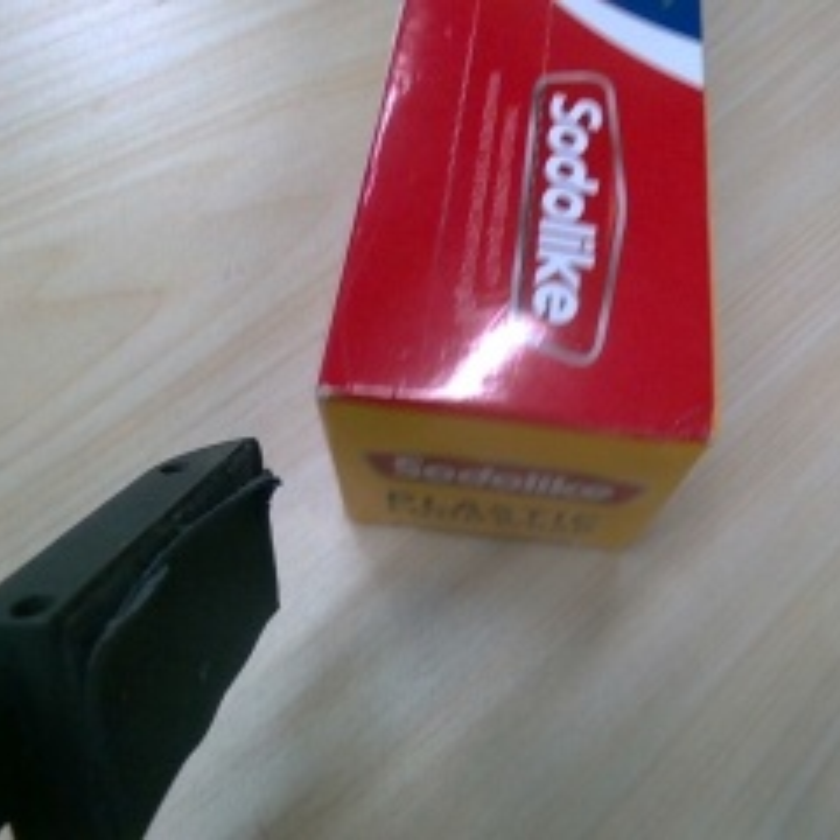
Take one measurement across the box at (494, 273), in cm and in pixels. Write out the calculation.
Physical span ≈ 5.0 cm
Edge pixels: (344, 273), (708, 273)
Span in the image = 708 - 344 = 364 px
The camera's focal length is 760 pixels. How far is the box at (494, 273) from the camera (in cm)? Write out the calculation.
Distance from the camera = focal length × physical span / span in the image = 760 × 5.0 / 364 = 10.4 cm
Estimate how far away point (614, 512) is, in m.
0.12
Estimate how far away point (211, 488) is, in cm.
8.1
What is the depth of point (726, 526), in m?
0.15
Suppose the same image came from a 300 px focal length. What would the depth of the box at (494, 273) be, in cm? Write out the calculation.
Distance from the camera = focal length × physical span / span in the image = 300 × 5.0 / 364 = 4.1 cm
